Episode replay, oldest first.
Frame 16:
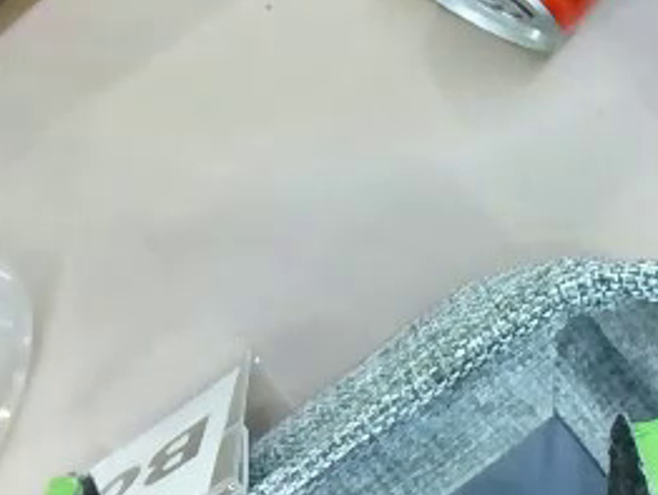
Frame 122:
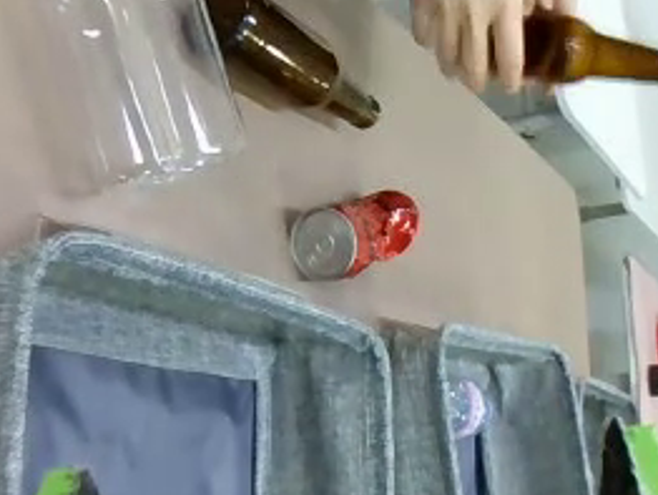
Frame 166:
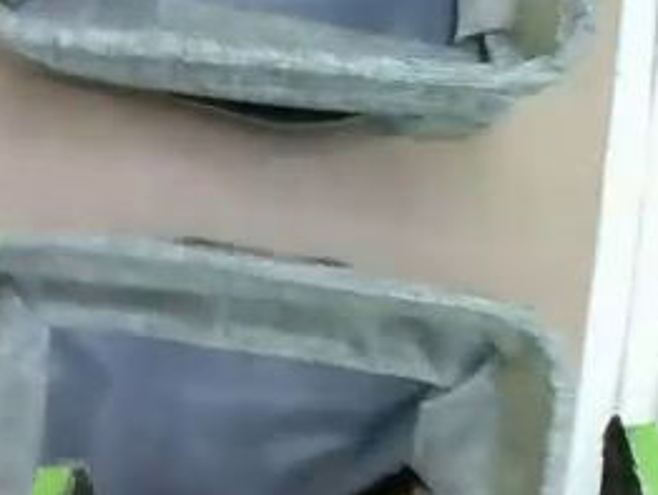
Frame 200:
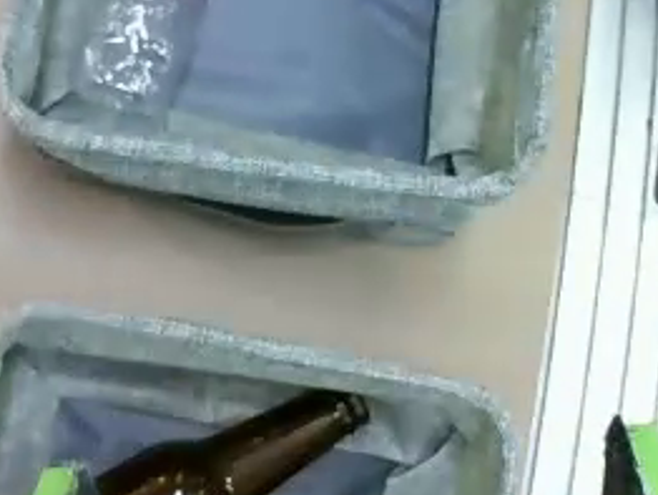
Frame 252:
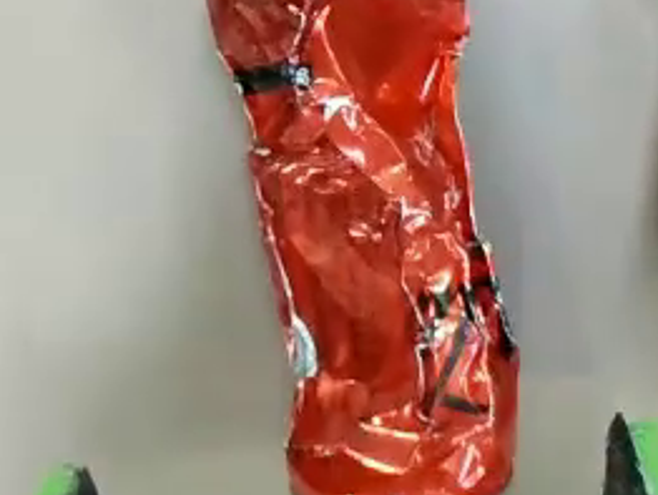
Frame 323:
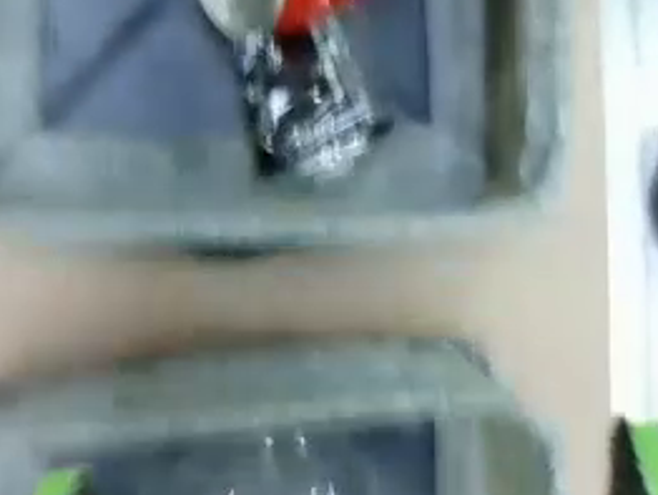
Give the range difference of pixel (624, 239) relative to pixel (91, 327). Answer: Pixel (624, 239) sits 187mm further back.
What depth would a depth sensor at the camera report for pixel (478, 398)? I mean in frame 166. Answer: The camera is 382mm from pixel (478, 398).
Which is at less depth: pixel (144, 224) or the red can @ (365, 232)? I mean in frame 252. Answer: The nearer one is the red can @ (365, 232).
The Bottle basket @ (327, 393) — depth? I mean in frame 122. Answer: The Bottle basket @ (327, 393) sits about 562mm away.
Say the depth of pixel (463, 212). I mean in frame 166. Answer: 396mm from the camera.
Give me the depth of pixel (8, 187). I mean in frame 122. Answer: Maybe 424mm.
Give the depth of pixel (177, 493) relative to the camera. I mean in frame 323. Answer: 370mm from the camera.
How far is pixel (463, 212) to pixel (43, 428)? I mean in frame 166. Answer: It comes to 202mm.
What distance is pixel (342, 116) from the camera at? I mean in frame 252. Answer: It's about 174mm away.
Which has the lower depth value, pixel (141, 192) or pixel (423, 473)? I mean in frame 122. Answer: That's pixel (141, 192).
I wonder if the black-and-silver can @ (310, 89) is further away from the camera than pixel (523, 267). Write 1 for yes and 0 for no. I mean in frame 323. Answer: 0
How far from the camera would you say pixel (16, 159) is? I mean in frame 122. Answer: Roughly 430mm from the viewpoint.
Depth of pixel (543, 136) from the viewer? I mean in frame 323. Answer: Depth: 317mm.
